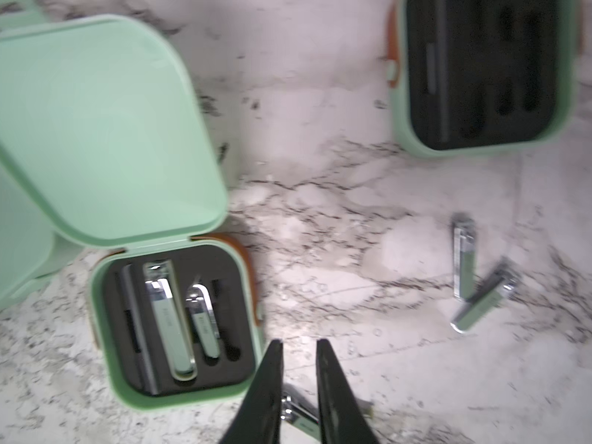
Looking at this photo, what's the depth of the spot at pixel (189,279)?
17.3cm
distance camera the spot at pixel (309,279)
18.6cm
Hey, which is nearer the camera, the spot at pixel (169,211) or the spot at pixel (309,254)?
the spot at pixel (169,211)
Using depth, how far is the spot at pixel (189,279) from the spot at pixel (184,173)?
7.5cm
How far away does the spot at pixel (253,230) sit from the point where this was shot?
18.3cm
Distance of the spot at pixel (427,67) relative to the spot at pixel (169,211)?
17.7cm
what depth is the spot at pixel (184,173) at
12.9cm
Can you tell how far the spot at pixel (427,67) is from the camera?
15.3cm
